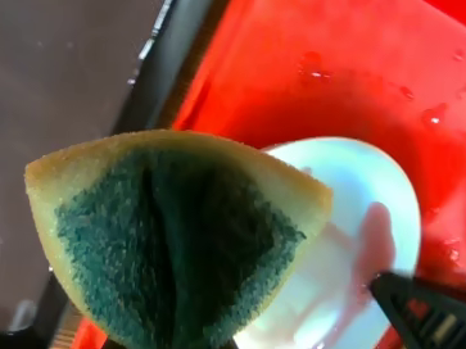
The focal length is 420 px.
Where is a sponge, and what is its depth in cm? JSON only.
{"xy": [181, 218], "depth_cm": 7.7}
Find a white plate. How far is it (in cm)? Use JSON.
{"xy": [310, 339], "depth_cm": 28.2}
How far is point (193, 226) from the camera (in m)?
0.076
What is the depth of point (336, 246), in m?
0.256
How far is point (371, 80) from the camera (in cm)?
22.0
